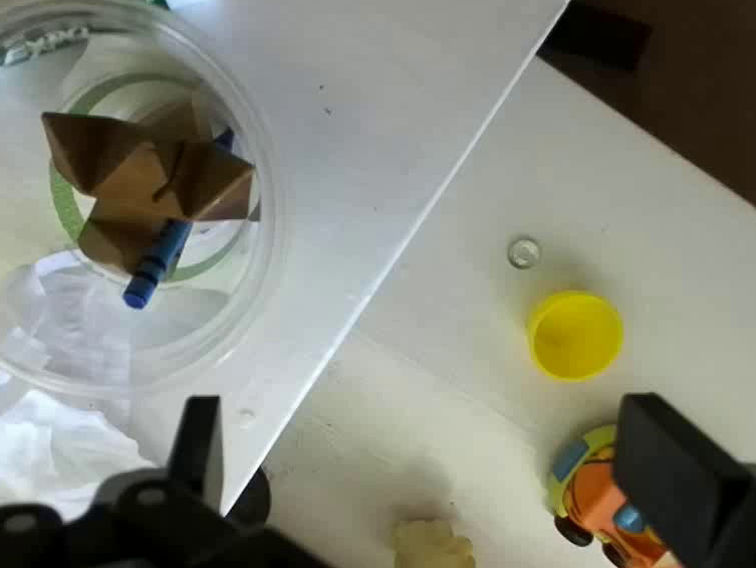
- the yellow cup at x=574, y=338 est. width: 6cm
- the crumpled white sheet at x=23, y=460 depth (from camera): 31cm
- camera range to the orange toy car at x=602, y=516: 50cm
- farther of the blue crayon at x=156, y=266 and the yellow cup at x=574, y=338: The yellow cup
